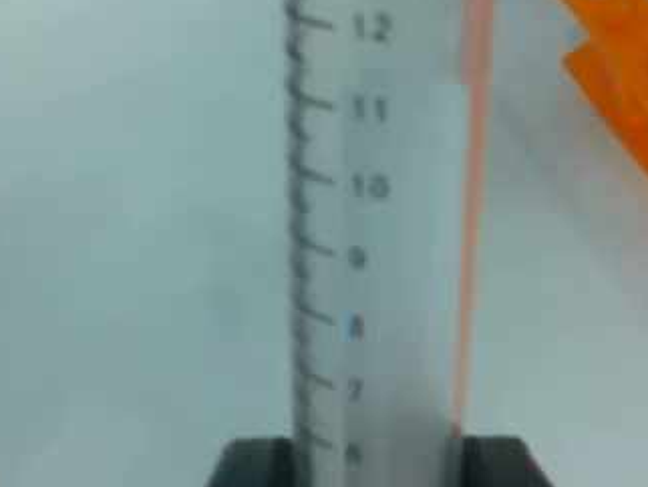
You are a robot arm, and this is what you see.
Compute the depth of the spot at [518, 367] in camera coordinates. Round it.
33cm.
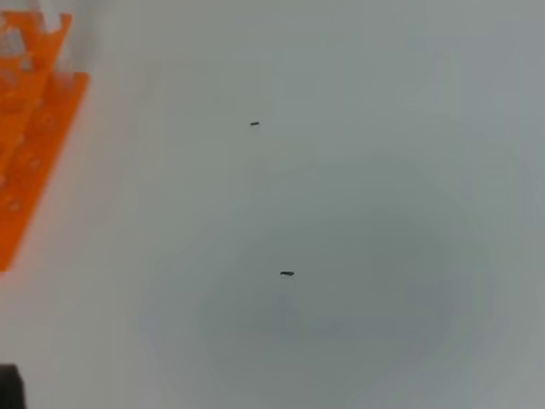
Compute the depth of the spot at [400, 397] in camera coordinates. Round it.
41cm.
